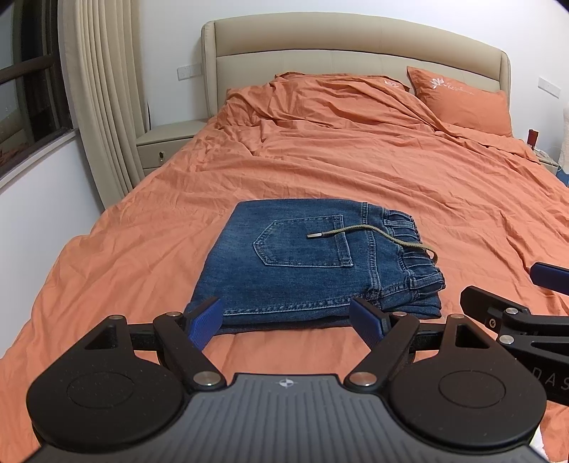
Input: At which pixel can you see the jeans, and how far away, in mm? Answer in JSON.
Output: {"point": [313, 270], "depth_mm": 335}
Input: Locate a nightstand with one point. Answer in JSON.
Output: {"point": [166, 142]}
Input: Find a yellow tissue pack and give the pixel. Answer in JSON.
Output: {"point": null}
